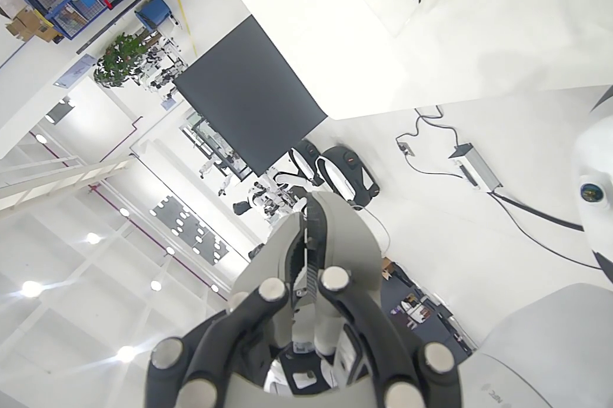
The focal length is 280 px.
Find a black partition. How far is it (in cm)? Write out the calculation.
Location: (247, 100)
Endpoints: (211, 48), (294, 145)
Size in pixels = √((294 - 211)² + (145 - 48)²) = 128 px
True size ≈ 77.4 cm
Depth = focal length × true size / size in pixels = 280 × 77.4 / 128 = 169.3 cm
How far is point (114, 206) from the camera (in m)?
6.030
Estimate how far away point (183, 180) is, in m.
6.193
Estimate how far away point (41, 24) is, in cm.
302.0
